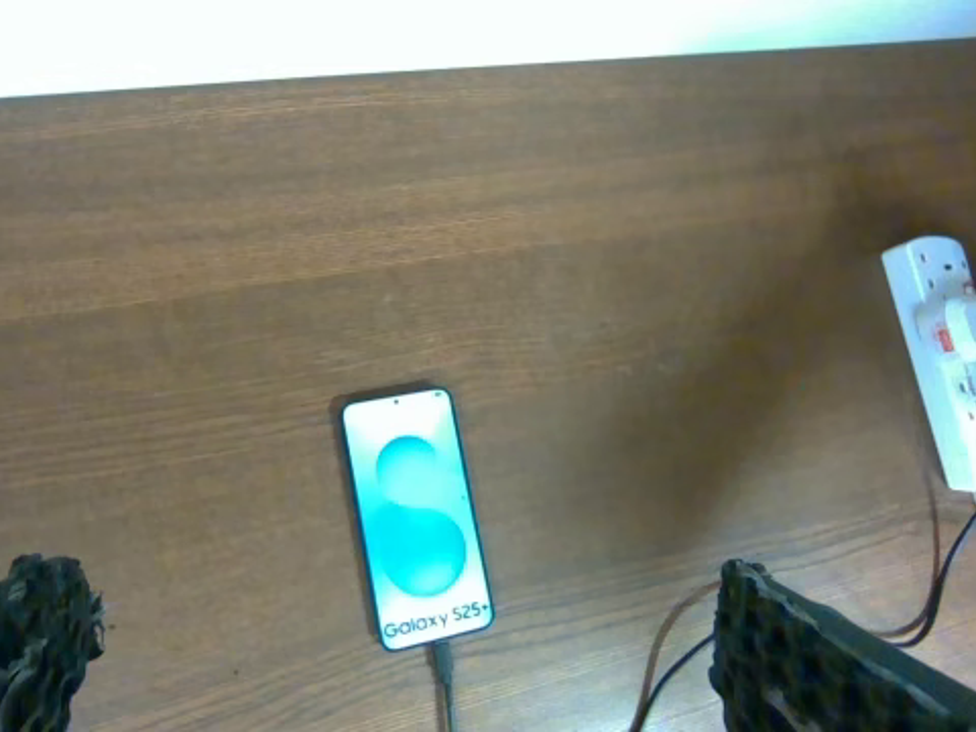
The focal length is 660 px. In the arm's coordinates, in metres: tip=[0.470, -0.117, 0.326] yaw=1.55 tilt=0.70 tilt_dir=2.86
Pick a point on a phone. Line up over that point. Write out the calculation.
Phone: at (425, 566)
Where the gripper would land: (299, 534)
Gap right in the image ≈ 0.079 m
Gap up in the image ≈ -0.019 m
Image right, in the arm's axes = (cos(yaw), sin(yaw)) = (cos(1.55), sin(1.55)) = (0.021, 1.000)
Image up, in the arm's axes = (-sin(yaw), cos(yaw)) = (-1.000, 0.021)
Move = gap right × image right + gap up × image up = 0.079 × (0.021, 1.000) + (-0.019) × (-1.000, 0.021) = (0.021, 0.079) m
Goal = tip + move = (0.470, -0.117) + (0.021, 0.079) = (0.491, -0.038) m
Length of the move = √(0.021² + 0.079²) = 0.082 m
Lined up before moving (within 0.02 m)? 0.082 ≥ 0.02, so no
